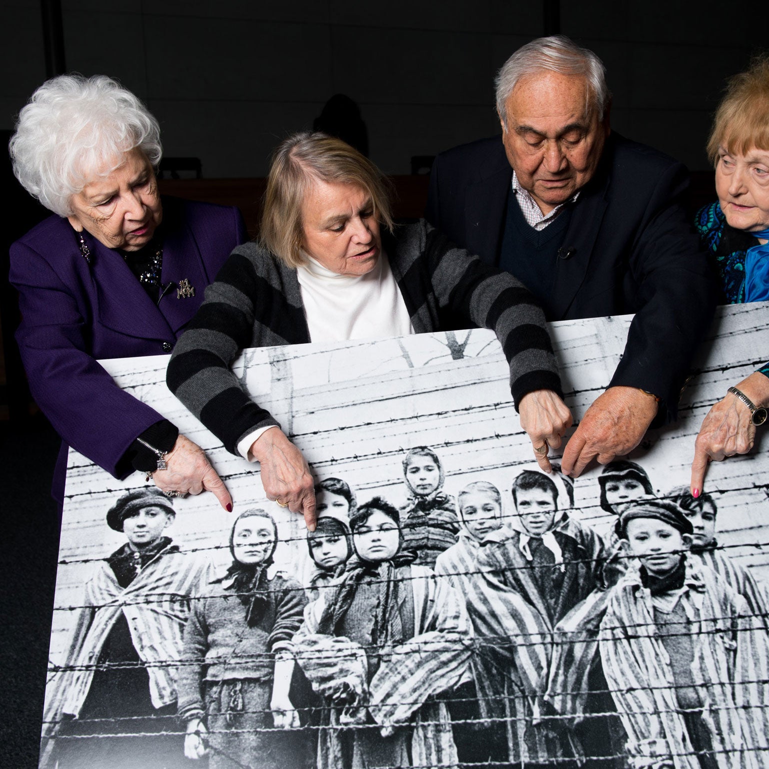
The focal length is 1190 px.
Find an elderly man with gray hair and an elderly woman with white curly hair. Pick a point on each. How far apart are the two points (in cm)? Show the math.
Elderly man with gray hair: at (583, 233), depth: about 180.0 cm
Elderly woman with white curly hair: at (107, 275), depth: about 169.4 cm
Difference across the image: about 69.4 cm
Depth difference = 180.0 - 169.4 = 10.6 cm
Distance = sqrt(difference across the image^2 + depth difference^2) = sqrt(69.4^2 + 10.6^2) = 70.2 cm
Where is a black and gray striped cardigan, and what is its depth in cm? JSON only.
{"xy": [281, 321], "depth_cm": 167.8}
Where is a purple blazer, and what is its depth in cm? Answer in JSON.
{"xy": [107, 323], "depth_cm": 168.7}
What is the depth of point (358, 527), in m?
1.501
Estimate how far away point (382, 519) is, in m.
1.503
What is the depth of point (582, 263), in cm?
179.8
